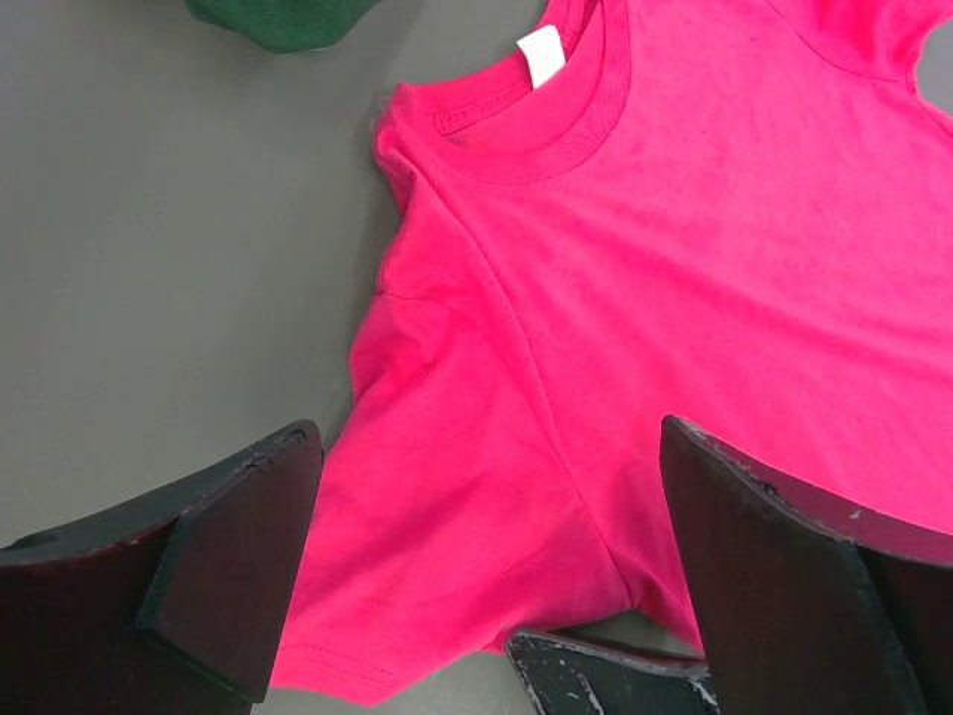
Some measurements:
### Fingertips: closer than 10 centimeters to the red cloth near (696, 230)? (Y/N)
N

